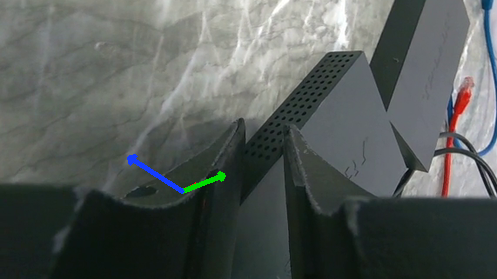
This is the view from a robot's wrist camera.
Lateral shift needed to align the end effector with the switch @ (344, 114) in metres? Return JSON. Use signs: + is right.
{"right_m": 0.041}
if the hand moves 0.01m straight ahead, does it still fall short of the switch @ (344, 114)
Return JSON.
{"answer": true}
